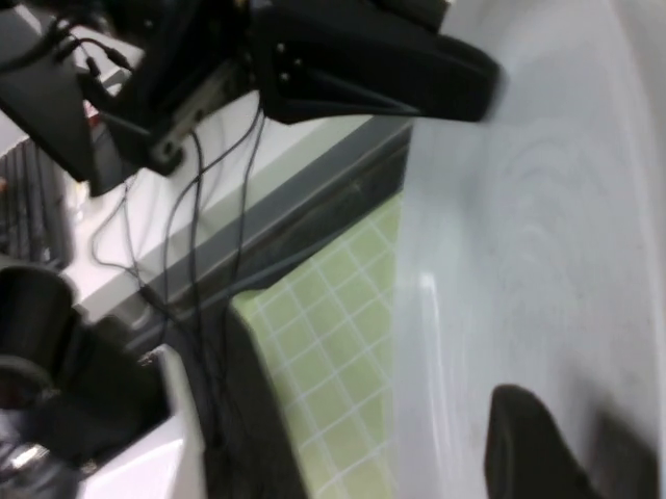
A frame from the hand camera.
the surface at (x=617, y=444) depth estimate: 115 millimetres
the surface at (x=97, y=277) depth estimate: 793 millimetres
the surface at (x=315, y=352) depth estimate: 644 millimetres
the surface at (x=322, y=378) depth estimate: 623 millimetres
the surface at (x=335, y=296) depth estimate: 675 millimetres
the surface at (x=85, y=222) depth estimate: 878 millimetres
